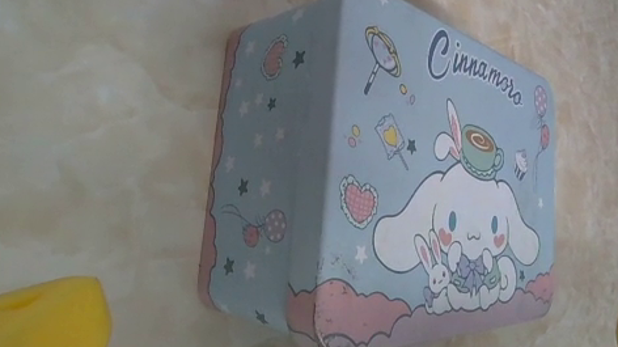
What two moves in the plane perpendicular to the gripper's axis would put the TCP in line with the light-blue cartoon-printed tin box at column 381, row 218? 6 mm to the right; 39 mm down
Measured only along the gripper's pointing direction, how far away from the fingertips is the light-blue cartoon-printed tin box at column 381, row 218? 78 mm
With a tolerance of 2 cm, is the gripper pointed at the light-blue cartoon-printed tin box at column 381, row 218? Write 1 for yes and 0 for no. 0
